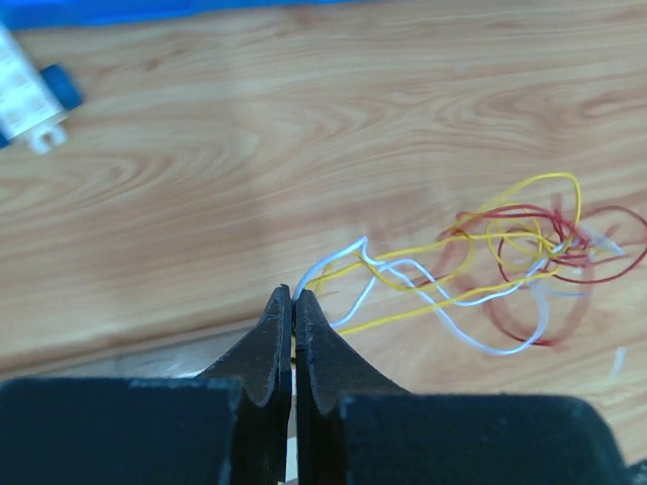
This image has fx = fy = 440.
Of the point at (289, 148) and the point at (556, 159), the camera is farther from the point at (556, 159).
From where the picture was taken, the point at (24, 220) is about 10.6 inches away.
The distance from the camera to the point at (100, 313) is 11.3 inches.
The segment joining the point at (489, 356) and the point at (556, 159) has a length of 7.5 inches.
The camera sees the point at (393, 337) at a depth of 14.3 inches.
